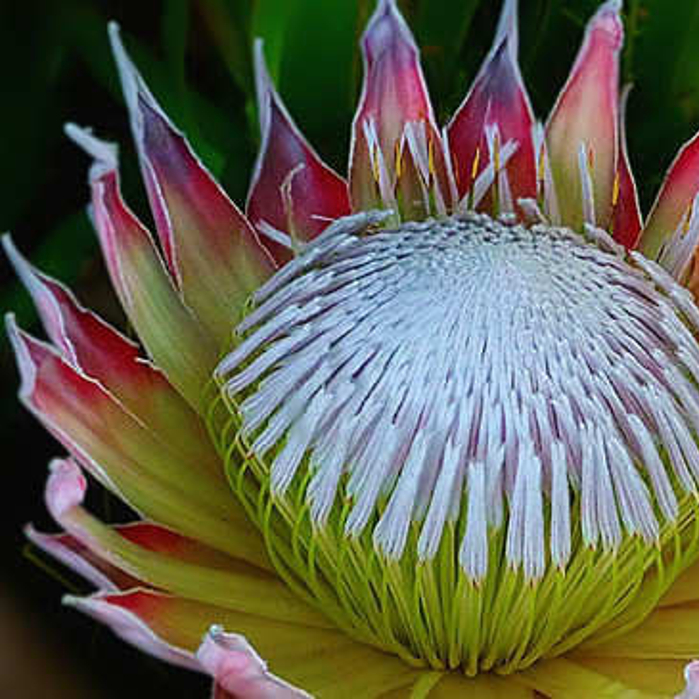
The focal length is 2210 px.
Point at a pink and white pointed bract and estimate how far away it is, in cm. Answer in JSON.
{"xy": [290, 175], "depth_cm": 36.0}
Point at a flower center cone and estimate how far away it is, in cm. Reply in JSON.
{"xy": [475, 437], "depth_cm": 33.0}
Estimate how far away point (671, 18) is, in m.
0.411
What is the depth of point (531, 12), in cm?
42.5
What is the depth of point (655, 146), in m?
0.412
